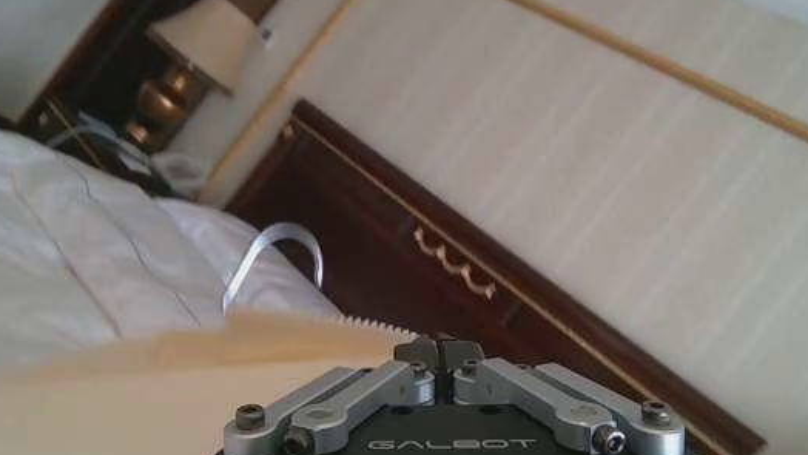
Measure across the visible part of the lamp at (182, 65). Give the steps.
Actual size: about 59.7 cm
Opposite edges: (137, 101), (246, 15)
Size in pixels = sqrt((246 - 137)^2 + (101 - 15)^2) = 139 px
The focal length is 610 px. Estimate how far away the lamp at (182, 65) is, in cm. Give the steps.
Depth = focal length * actual size / size in pixels = 610 * 59.7 / 139 = 262.0 cm
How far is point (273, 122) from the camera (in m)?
2.607
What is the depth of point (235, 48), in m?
2.539
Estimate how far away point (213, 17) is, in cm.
249.7
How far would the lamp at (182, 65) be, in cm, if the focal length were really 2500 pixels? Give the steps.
Depth = focal length * actual size / size in pixels = 2500 * 59.7 / 139 = 1073.7 cm
